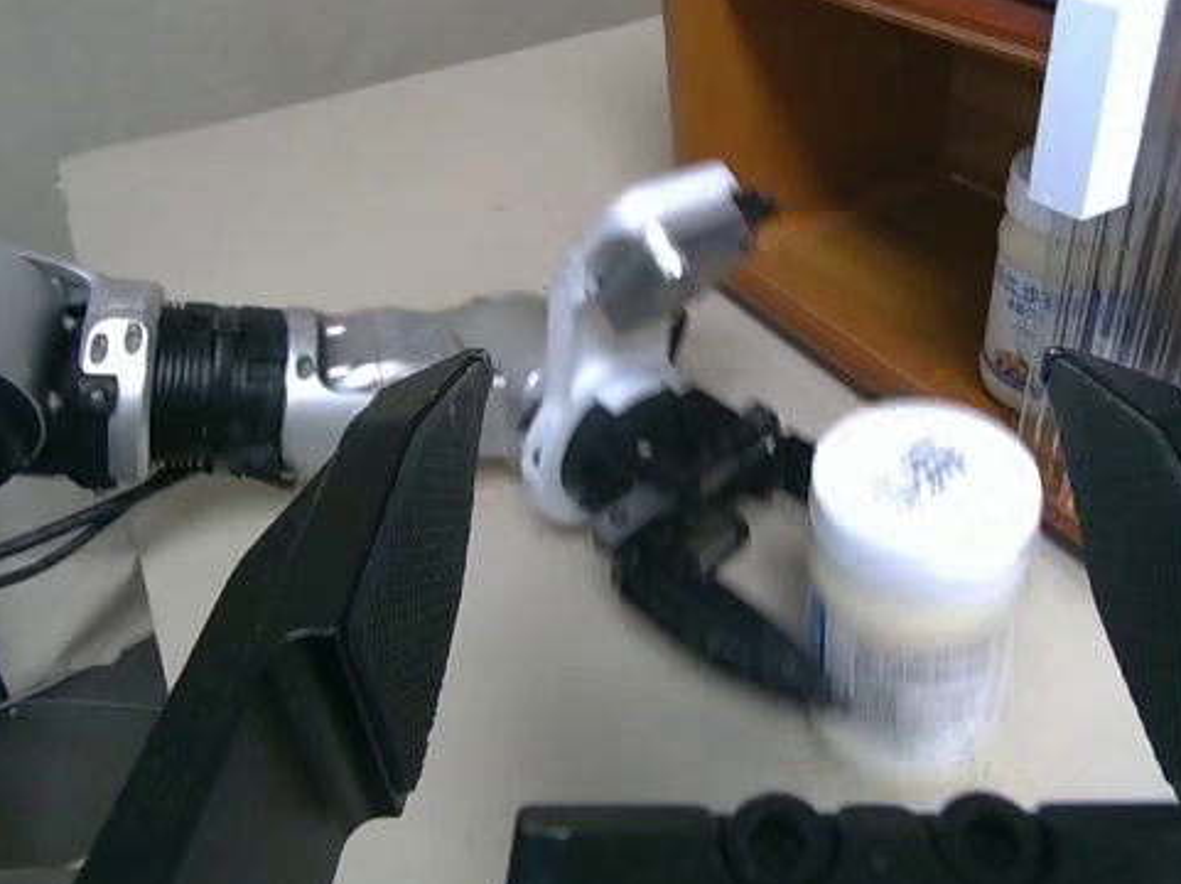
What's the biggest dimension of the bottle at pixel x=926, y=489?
approx. 9.7 cm
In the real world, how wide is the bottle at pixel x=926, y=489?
approx. 4.6 cm
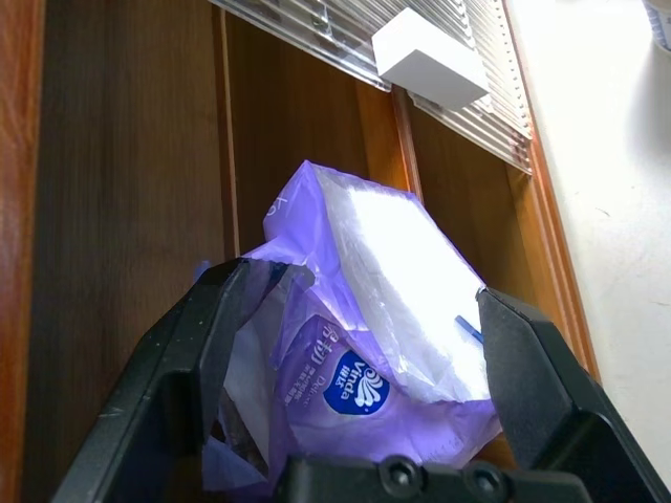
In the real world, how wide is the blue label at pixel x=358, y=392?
approx. 1.4 cm
